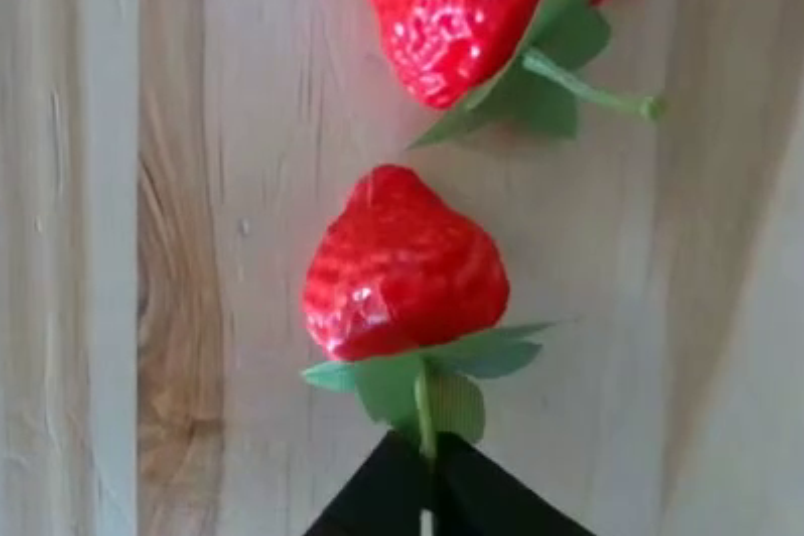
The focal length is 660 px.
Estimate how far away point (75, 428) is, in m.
0.115
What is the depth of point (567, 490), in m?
0.130
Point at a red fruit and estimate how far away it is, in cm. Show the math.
Location: (406, 279)
Opposite edges: (337, 360), (459, 214)
Size in the image = sqrt((459 - 337)**2 + (360 - 214)**2) = 190 px
Real size ~ 3.0 cm
Distance from the camera = focal length * real size / size in the image = 660 * 3.0 / 190 = 10.4 cm
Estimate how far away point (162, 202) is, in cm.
11.1
